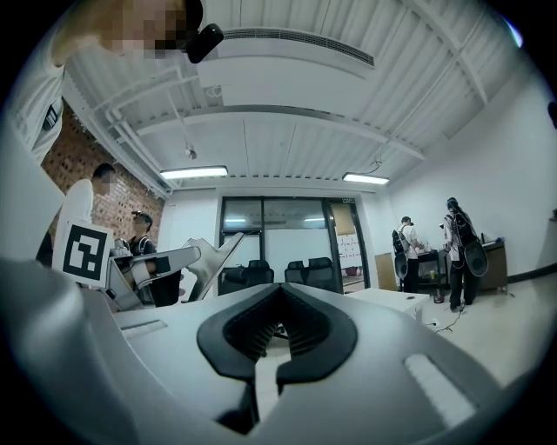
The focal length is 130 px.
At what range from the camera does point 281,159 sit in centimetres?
232.5

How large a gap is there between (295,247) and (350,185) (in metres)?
2.108

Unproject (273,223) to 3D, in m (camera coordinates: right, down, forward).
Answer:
(-0.135, 0.088, 2.959)

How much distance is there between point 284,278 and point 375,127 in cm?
322.7

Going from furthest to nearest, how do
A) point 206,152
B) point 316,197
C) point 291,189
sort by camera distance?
point 316,197
point 291,189
point 206,152

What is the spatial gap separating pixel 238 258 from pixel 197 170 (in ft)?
5.952

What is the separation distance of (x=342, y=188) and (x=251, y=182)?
219.6cm

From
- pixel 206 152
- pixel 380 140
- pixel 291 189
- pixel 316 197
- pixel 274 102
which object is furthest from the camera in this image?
pixel 316 197

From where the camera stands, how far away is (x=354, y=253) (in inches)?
115.87

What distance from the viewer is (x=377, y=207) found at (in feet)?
10.144

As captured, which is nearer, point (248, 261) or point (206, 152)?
point (206, 152)

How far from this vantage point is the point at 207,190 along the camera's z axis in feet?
8.761

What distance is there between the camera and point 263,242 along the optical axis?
9.028ft

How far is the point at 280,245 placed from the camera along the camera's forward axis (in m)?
2.815

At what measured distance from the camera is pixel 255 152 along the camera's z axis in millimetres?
2110

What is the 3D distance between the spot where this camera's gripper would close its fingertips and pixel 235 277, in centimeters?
159.5

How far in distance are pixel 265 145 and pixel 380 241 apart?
336.2cm

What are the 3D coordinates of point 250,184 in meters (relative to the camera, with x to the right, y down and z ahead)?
(-0.634, -0.761, 2.738)

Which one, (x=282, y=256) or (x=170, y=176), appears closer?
(x=170, y=176)

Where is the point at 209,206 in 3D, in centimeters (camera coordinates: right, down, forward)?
(-147.7, -28.4, 255.8)

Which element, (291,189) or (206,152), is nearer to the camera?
(206,152)

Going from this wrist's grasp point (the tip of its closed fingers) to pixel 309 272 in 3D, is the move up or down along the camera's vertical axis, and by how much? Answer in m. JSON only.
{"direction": "down", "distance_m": 0.624}

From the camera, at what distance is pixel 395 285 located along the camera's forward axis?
2419 mm

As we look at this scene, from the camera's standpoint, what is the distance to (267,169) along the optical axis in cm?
256.4

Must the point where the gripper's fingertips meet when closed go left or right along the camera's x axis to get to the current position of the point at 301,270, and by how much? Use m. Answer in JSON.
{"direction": "right", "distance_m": 0.287}

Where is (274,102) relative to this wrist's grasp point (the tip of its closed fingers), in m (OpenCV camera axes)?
(-0.044, -1.234, 0.945)

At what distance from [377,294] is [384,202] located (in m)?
3.191
